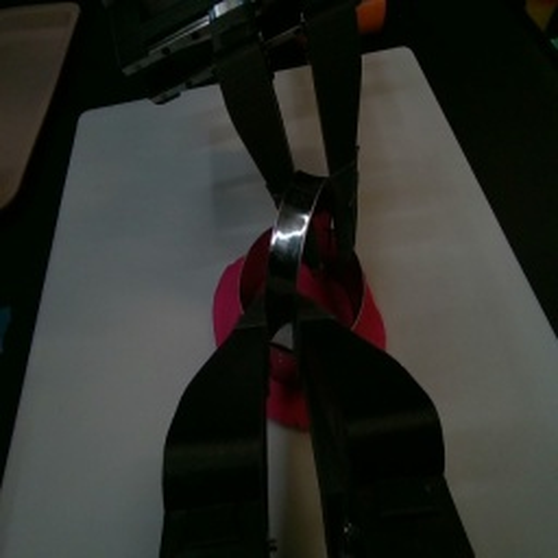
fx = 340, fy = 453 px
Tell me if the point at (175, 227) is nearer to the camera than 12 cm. No.
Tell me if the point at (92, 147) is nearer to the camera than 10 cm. No.
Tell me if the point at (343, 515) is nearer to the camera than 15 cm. Yes.
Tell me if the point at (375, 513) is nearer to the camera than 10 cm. Yes.
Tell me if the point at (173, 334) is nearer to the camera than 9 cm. No.
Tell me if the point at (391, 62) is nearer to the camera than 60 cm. Yes.
